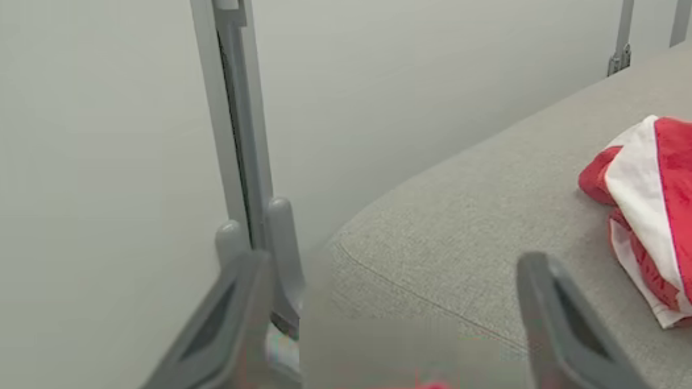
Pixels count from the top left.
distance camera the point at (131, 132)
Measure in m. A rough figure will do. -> 0.69 m
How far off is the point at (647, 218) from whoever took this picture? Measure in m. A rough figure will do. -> 0.40 m
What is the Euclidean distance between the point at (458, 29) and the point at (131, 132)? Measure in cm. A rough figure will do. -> 57 cm
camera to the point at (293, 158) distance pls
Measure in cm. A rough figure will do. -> 87 cm
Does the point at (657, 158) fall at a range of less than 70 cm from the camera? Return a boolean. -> True
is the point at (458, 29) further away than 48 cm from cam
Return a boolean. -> True
